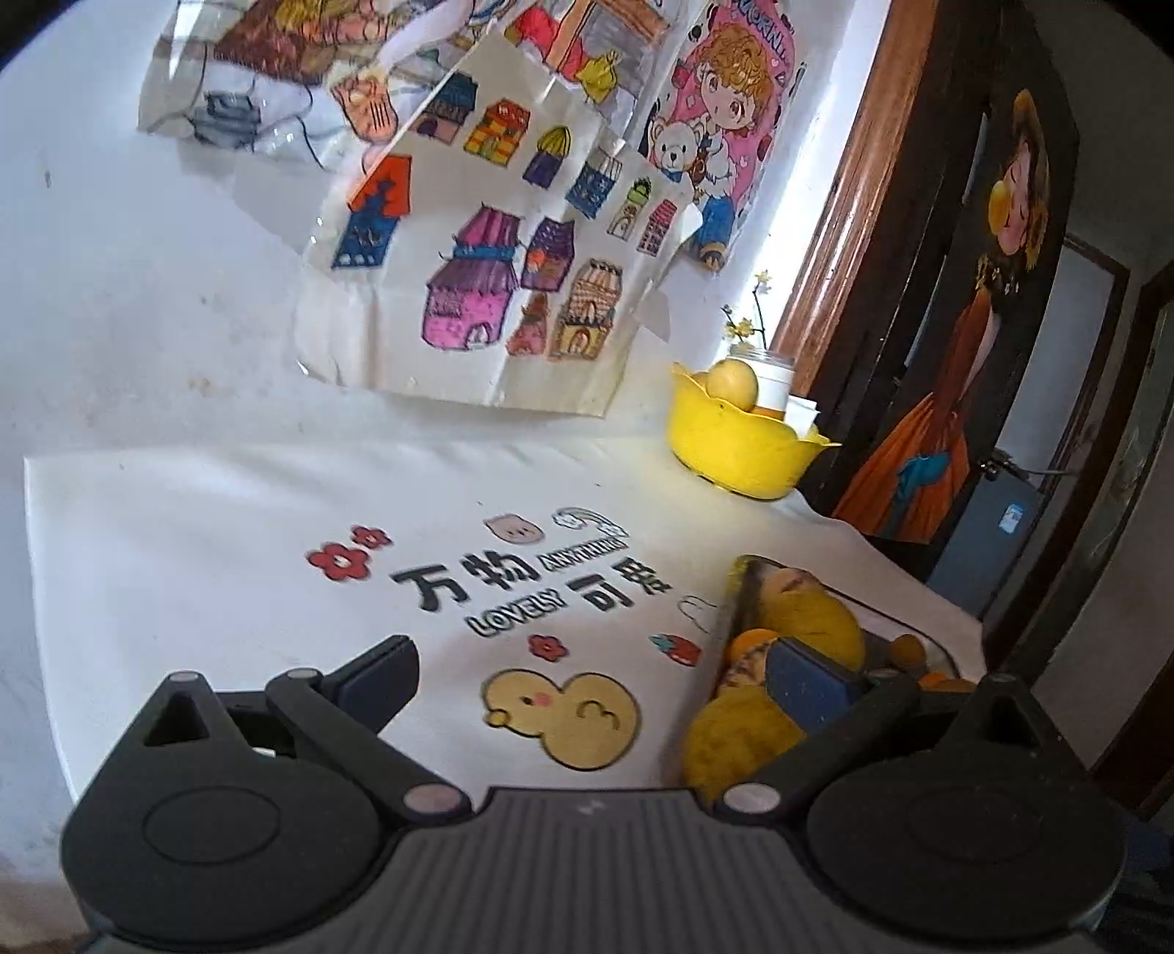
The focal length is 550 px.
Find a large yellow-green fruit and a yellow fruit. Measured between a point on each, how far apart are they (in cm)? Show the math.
Large yellow-green fruit: at (739, 733), depth ≈ 16.0 cm
Yellow fruit: at (731, 379), depth ≈ 52.4 cm
Gap across the image ≈ 22.3 cm
Depth gap = 52.4 - 16.0 = 36.4 cm
Straight-line distance = √(gap across the image² + depth gap²) = √(22.3² + 36.4²) = 42.7 cm
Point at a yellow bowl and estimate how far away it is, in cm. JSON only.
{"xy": [752, 455], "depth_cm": 55.5}
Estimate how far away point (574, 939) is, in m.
0.036
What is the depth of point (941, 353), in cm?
91.1
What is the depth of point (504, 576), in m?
0.286
